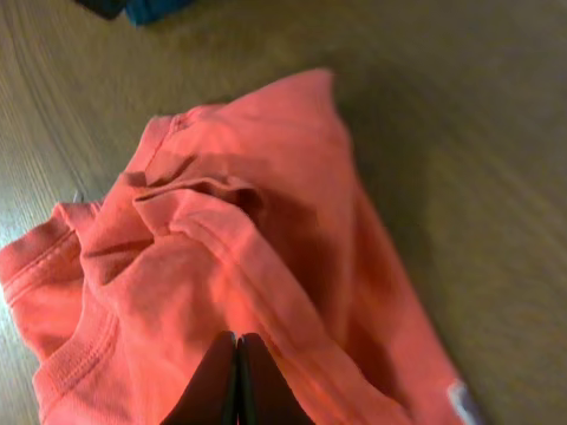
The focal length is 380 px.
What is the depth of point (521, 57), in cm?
18.8
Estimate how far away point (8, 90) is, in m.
0.267
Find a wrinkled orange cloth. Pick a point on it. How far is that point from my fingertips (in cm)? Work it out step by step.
Where the fingertips would meet: at (235, 352), depth ≈ 9.5 cm
Wrinkled orange cloth: at (230, 241), depth ≈ 12.8 cm
Forward = object depth − fingertip depth = 12.8 − 9.5 = 3.3 cm
Right of the fingertips ≈ -0.2 cm
Down from the fingertips ≈ -2.5 cm
Total distance = √(forward² + right² + down²) = √(3.3² + (-0.2)² + (-2.5)²) = 4.1 cm
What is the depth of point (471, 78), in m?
0.191
